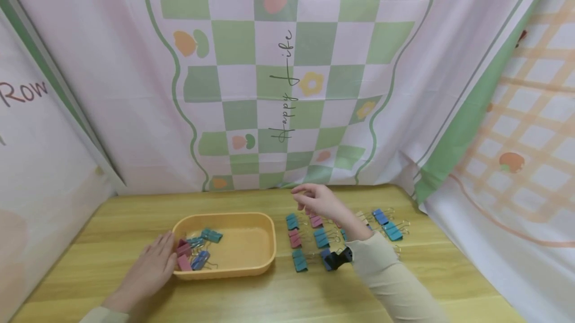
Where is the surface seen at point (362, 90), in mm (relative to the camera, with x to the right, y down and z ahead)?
(211, -195, 529)

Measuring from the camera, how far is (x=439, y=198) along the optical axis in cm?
64.3

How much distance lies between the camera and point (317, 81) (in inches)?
19.49

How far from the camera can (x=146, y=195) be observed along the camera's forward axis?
2.288 ft

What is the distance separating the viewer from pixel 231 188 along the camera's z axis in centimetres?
72.8

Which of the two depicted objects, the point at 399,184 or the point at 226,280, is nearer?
the point at 226,280

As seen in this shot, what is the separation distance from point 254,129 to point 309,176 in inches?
10.71

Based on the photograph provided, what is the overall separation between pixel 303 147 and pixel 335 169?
145 millimetres

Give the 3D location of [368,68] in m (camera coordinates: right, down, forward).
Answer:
(0.212, -0.238, 0.494)

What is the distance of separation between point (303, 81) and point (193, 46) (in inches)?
9.53

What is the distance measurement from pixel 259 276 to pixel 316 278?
13.0cm

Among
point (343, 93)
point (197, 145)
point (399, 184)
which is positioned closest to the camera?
point (343, 93)

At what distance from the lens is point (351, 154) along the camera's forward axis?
0.664 metres

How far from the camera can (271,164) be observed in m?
0.654

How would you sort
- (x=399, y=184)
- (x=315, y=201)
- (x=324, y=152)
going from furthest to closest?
(x=399, y=184) > (x=324, y=152) > (x=315, y=201)

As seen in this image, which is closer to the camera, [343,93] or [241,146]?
[343,93]

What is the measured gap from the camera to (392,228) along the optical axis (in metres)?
0.598

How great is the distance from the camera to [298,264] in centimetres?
50.7

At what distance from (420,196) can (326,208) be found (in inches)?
17.18

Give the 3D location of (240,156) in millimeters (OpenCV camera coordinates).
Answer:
(-104, -16, 622)

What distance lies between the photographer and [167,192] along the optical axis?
70.4 cm

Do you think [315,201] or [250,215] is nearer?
[315,201]

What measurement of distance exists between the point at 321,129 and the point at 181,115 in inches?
14.30
